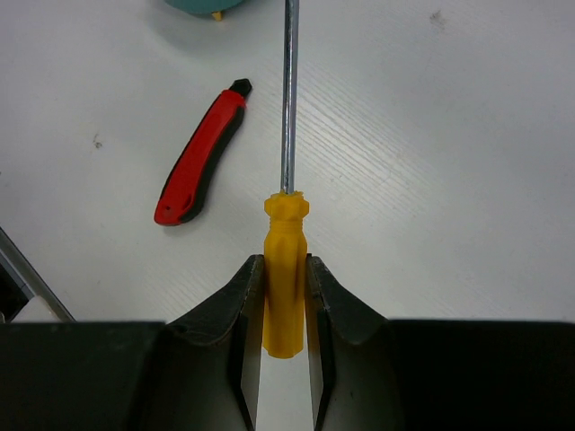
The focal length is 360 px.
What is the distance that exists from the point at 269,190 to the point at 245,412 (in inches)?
10.08

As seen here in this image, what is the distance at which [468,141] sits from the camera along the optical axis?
29.5 cm

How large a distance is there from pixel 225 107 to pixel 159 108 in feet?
0.27

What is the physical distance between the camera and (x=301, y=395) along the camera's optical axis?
0.28m

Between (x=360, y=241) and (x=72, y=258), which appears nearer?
(x=360, y=241)

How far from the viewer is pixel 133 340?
3.2 centimetres

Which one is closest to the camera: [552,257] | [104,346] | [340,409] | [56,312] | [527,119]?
[104,346]

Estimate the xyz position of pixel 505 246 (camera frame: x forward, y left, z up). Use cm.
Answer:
(27.5, -17.3, -2.5)

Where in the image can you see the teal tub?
(202, 4)

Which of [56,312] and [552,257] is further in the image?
[56,312]

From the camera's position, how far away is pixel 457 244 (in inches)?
11.11

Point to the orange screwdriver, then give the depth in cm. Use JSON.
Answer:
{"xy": [286, 220], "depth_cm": 13.4}

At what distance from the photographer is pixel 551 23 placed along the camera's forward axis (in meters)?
0.30

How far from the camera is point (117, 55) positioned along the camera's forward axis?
386 millimetres

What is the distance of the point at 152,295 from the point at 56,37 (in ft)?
1.08

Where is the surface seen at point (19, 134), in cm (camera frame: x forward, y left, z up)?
(39.4, 29.9, 9.0)

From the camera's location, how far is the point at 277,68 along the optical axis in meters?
0.34

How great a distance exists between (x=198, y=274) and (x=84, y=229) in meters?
0.13

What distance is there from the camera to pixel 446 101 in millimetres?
304
